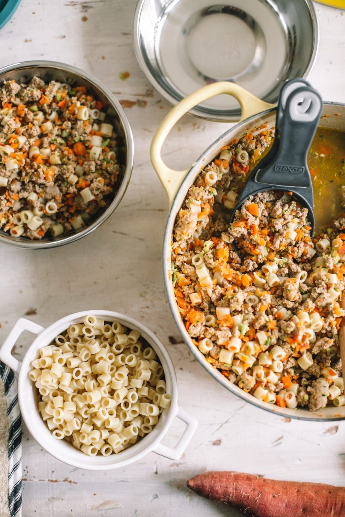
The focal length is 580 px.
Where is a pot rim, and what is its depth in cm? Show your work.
Position in the image: (57, 446)
Endpoints: (20, 373), (176, 415)
Span in pixels = sqrt((176 - 20)**2 + (415 - 373)**2) = 162 px
Real span ~ 12.7 cm
Distance from the camera = focal length * real span / span in pixels = 580 * 12.7 / 162 = 45.5 cm
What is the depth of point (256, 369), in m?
0.452
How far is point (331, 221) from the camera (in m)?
0.490
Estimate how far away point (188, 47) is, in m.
0.515
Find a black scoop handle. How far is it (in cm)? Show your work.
Position in the image: (294, 142)
Endpoints: (282, 186), (310, 87)
Span in pixels = sqrt((310 - 282)**2 + (186 - 87)**2) = 103 px
Real span ~ 7.4 cm
Distance from the camera = focal length * real span / span in pixels = 580 * 7.4 / 103 = 41.7 cm
